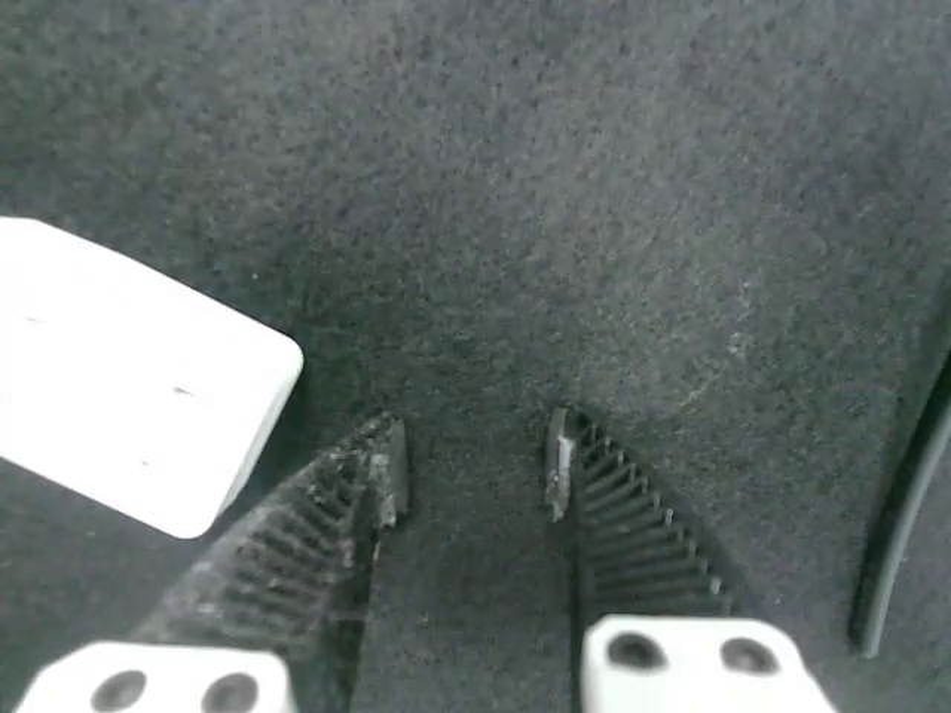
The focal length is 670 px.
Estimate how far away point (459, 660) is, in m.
0.131
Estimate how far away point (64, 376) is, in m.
0.093
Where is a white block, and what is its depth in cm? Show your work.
Position in the image: (135, 395)
Edges: (63, 484), (160, 273)
Size in pixels = √((160 − 63)² + (484 − 273)²) = 232 px
True size ≈ 3.3 cm
Depth = focal length × true size / size in pixels = 670 × 3.3 / 232 = 9.5 cm
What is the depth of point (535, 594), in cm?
12.9
